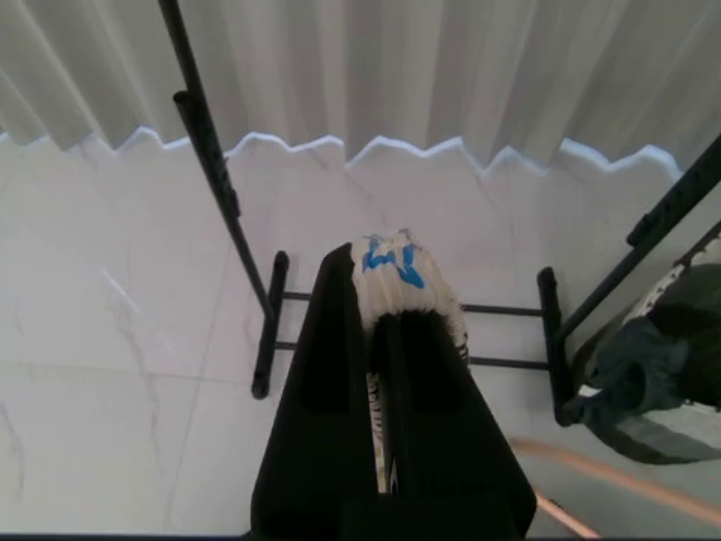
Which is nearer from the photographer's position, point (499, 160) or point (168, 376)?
point (168, 376)

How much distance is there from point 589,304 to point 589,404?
0.293 meters

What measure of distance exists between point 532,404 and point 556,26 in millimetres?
885

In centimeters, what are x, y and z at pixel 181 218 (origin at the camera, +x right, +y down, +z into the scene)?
(-53.6, -15.4, 141.9)

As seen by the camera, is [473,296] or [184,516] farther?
[473,296]

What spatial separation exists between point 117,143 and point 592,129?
146.8 centimetres

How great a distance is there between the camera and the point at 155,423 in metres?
1.123

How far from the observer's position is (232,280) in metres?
1.324

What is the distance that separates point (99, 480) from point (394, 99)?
1.243 meters

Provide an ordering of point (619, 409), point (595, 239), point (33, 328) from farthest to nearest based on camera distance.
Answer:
point (595, 239), point (33, 328), point (619, 409)

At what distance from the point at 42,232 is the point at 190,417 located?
76.1cm

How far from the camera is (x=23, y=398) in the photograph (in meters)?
1.137

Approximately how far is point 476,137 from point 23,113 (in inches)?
55.87

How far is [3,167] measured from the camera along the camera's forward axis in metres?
1.500

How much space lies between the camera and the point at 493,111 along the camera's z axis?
54.00 inches

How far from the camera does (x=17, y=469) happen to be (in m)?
1.051

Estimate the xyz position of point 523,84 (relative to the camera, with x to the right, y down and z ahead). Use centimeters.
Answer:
(42.2, -48.2, 130.2)

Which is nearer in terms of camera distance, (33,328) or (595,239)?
(33,328)

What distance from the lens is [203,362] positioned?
3.950ft

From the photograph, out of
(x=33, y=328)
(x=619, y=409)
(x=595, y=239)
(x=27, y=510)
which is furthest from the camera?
(x=595, y=239)

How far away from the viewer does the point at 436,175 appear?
151.6 centimetres

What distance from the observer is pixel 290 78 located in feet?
4.408

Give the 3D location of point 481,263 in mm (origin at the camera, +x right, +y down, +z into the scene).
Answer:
(329, -17, 1367)
